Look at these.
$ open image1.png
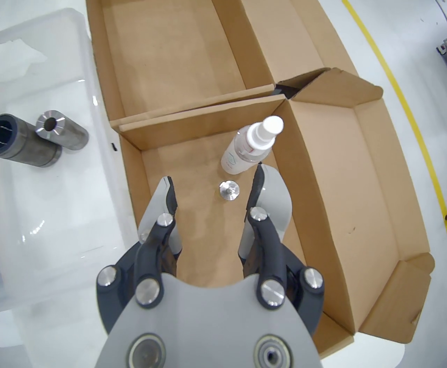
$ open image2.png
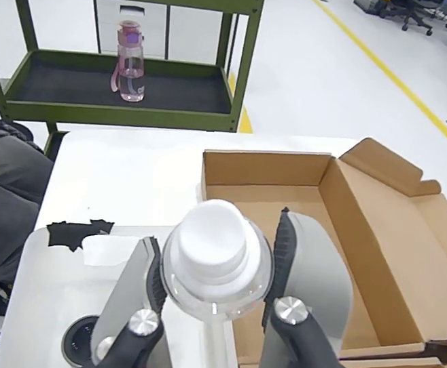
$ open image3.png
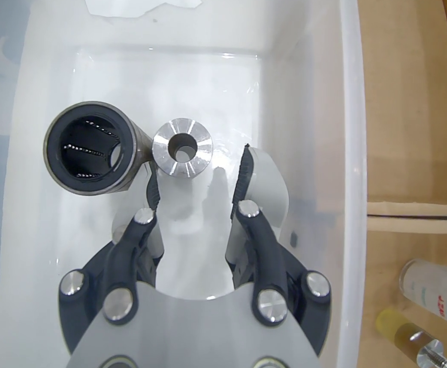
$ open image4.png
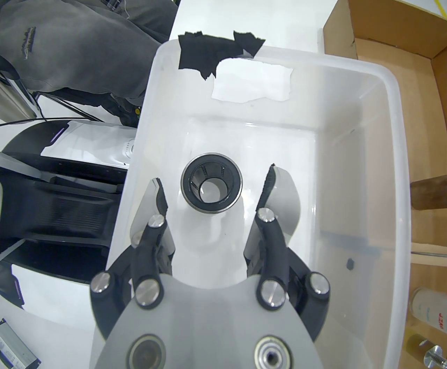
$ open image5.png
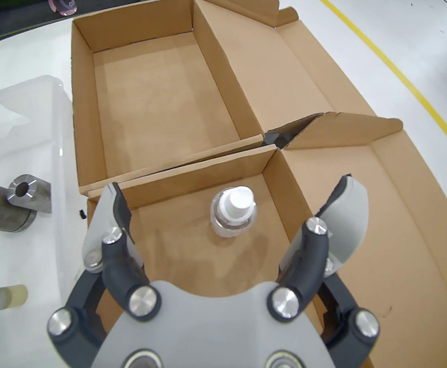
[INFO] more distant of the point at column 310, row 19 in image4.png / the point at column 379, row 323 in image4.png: The point at column 310, row 19 in image4.png.
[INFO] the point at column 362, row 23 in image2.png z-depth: 361.0 centimetres.
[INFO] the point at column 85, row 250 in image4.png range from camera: 53.2 centimetres.
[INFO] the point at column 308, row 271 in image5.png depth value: 7.2 centimetres.
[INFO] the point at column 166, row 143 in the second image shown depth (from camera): 62.1 centimetres.
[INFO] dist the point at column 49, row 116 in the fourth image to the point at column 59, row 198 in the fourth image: 29.9 centimetres.
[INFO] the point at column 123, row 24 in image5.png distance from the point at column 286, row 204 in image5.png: 41.6 centimetres.
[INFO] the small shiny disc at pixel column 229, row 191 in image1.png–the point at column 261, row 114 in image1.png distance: 12.3 centimetres.
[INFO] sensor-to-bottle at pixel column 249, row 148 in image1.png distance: 15.5 centimetres.
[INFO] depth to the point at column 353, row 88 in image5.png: 34.0 centimetres.
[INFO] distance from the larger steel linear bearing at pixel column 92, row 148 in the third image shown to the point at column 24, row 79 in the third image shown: 10.4 centimetres.
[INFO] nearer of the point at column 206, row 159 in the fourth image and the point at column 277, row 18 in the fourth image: The point at column 206, row 159 in the fourth image.
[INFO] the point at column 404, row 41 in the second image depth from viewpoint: 340.1 centimetres.
